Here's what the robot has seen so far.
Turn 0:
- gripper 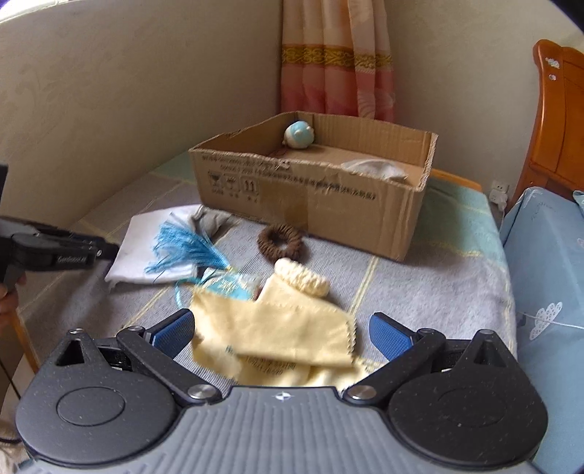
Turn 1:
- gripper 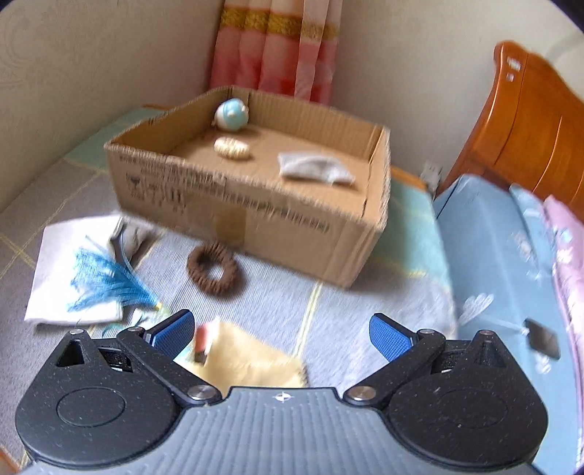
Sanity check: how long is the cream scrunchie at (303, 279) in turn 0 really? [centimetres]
close to 4.7 centimetres
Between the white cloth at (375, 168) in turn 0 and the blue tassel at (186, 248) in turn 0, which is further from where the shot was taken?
My answer is the white cloth.
